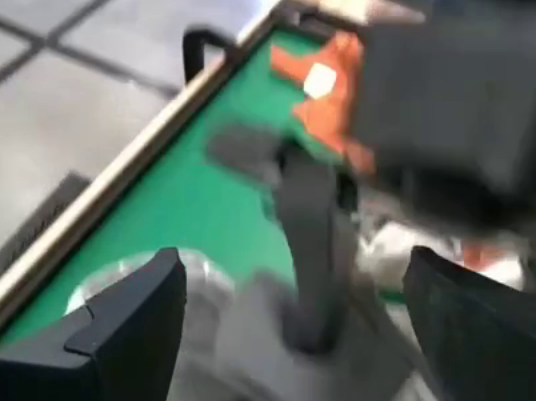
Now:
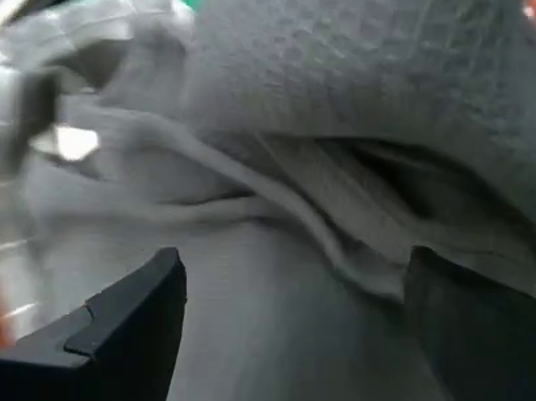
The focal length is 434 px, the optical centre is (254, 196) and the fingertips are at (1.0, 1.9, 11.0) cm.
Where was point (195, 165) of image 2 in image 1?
[221, 384]
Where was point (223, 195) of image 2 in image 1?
out of view
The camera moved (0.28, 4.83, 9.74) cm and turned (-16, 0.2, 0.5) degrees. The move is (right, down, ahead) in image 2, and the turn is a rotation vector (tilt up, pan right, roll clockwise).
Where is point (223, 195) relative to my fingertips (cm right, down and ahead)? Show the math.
Match in image 1: out of view, so can't triangulate
Depth ≈ 16.2 cm
Right of the camera = (x − centre x) × depth ÷ focal length = (223 − 254) × 16.2 ÷ 434 = -1.2 cm
Down from the camera = (y − centre y) × depth ÷ focal length = (195 − 196) × 16.2 ÷ 434 = 0.0 cm
From the fingertips = (right, down, depth) − fingertips = (-1.2, 0.0, 16.2) − (1.0, 1.9, 11.0) = (-2.2, -1.9, 5.2) cm
Between the fingers? no
